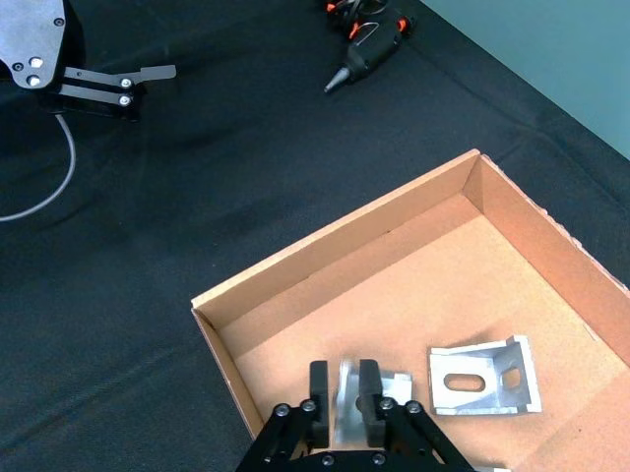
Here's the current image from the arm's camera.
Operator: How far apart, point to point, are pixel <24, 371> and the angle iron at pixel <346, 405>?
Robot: Approximately 7.5 in
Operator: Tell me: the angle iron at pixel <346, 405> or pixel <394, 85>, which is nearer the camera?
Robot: The angle iron at pixel <346, 405>
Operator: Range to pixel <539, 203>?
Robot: Approximately 11.0 in
